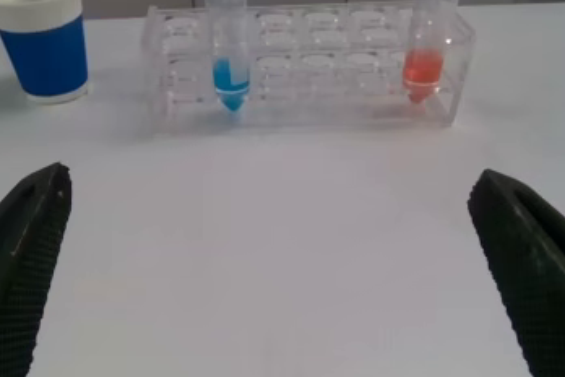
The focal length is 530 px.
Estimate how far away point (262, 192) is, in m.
0.363
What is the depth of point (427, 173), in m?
0.371
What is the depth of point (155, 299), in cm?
29.7
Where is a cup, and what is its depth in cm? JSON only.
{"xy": [41, 41], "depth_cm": 42.1}
